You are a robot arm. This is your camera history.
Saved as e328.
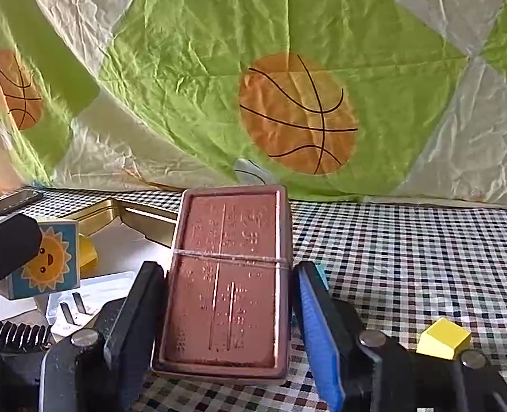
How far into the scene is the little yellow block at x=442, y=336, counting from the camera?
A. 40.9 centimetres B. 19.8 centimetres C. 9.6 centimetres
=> B
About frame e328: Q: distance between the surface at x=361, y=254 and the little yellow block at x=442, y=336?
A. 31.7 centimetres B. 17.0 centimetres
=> B
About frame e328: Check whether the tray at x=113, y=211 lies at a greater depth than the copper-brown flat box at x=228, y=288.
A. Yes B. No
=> A
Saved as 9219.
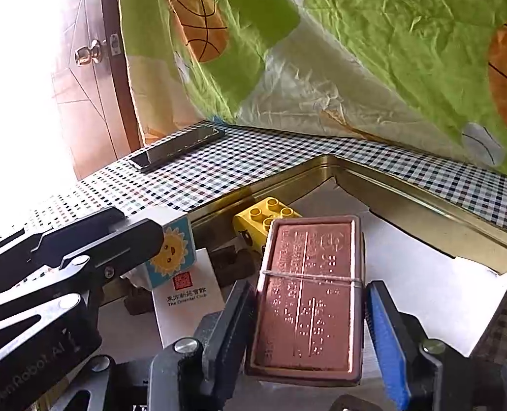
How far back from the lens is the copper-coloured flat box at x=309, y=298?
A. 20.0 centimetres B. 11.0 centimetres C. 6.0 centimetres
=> B
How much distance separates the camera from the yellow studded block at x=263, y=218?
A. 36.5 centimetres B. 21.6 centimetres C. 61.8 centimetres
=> B
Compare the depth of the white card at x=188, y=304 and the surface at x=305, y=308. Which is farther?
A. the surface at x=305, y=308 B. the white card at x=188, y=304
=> B
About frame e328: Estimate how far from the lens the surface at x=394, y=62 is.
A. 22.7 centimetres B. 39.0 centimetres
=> B
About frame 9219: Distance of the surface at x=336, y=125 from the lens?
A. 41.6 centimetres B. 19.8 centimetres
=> A
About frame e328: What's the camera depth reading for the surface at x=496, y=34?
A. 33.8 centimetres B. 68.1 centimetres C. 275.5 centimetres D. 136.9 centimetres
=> A
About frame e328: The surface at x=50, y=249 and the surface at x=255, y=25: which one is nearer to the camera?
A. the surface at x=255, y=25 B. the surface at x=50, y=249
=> B
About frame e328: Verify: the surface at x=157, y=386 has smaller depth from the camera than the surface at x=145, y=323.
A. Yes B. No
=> B
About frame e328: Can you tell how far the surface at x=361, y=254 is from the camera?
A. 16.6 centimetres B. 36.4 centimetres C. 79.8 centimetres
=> B
